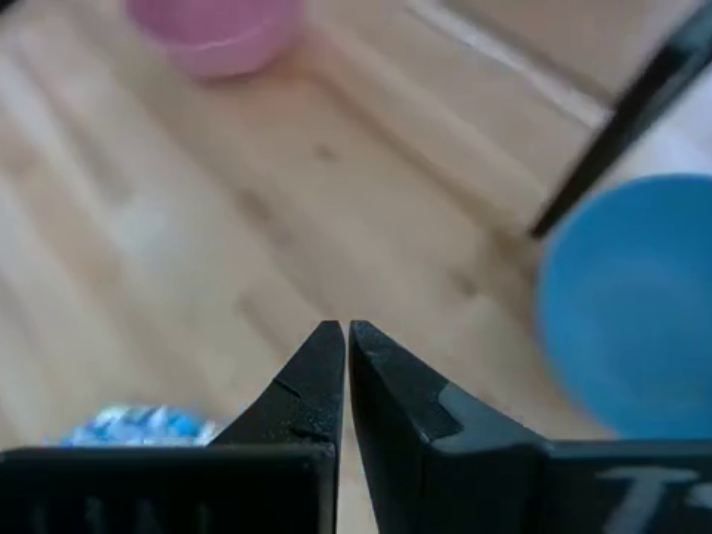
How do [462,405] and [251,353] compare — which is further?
[251,353]

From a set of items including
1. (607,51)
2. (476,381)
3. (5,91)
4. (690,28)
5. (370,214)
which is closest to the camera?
(690,28)

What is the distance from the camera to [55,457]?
32 mm

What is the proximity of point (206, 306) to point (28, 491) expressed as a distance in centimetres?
32.4

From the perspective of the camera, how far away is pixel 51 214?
377 millimetres

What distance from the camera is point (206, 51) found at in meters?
0.331

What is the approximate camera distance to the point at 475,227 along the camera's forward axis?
0.347 metres

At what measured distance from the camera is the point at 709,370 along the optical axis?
29.5cm

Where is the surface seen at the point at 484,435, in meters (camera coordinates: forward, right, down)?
(0.062, 0.016, 0.021)

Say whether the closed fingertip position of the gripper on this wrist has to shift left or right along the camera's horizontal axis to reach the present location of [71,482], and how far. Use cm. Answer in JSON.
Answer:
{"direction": "left", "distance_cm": 1.9}

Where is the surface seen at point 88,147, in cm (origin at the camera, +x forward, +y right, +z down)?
(39.4, -23.0, -10.3)

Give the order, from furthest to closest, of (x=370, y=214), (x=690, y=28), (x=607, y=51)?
(x=370, y=214), (x=607, y=51), (x=690, y=28)

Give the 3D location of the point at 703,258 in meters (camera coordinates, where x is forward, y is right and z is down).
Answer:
(0.304, 0.203, -0.005)

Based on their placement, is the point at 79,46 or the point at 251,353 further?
the point at 79,46

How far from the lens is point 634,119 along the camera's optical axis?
20.5 cm

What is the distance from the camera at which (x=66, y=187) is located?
1.260 feet

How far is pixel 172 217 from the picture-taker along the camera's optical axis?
367 millimetres

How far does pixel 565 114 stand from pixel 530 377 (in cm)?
19.2

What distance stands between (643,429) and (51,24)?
582mm

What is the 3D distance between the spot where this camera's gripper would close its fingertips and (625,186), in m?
0.225

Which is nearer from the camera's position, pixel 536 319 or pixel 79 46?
pixel 536 319

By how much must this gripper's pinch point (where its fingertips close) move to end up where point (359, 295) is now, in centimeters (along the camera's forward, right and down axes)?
(22.9, 0.2, 0.2)

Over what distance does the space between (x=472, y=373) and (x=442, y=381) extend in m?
0.252

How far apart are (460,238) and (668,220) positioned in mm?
118

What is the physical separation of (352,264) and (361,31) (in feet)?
0.669

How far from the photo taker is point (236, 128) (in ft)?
1.269

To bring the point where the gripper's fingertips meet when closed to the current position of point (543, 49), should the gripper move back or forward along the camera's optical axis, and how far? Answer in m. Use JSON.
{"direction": "forward", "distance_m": 0.105}
